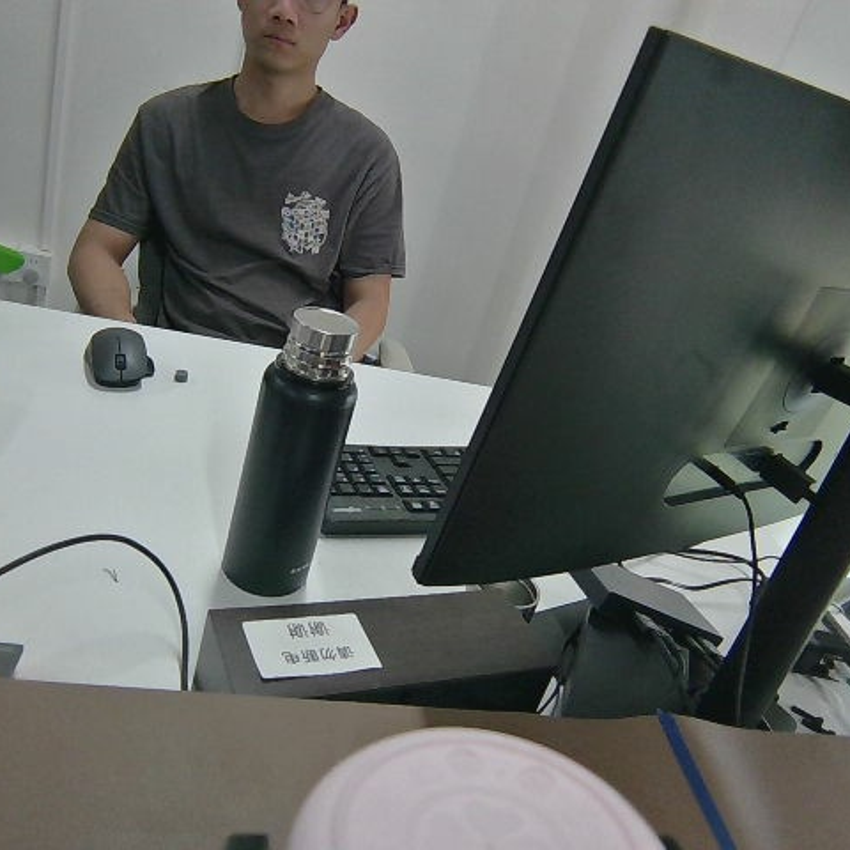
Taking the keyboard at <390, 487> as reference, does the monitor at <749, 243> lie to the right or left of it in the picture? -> right
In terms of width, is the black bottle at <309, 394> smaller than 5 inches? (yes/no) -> yes
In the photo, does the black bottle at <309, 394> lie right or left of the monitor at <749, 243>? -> left
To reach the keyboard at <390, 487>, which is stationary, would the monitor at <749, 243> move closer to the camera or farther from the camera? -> farther
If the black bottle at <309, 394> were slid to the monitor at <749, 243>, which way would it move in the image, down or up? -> up
